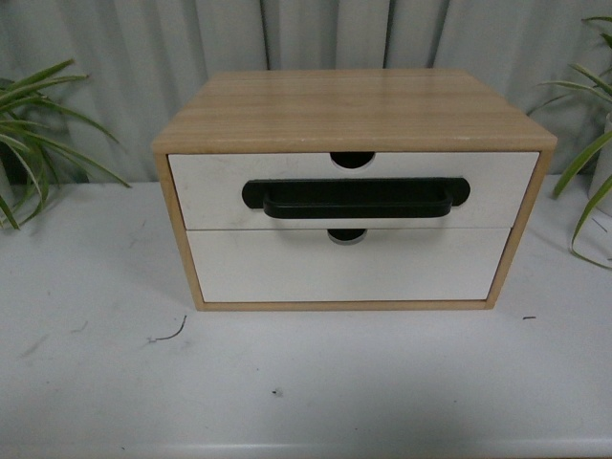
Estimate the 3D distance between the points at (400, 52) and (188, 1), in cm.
30.6
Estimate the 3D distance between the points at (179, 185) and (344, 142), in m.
0.152
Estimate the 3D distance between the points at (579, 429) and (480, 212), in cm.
20.7
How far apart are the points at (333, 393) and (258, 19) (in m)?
0.520
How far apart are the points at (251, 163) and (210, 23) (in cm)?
31.2
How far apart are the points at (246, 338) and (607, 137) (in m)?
0.570
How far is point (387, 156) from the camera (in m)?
0.321
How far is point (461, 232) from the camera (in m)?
0.358
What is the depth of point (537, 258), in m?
0.515
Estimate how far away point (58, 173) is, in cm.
66.9
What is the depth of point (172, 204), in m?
0.351
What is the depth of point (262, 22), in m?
0.550
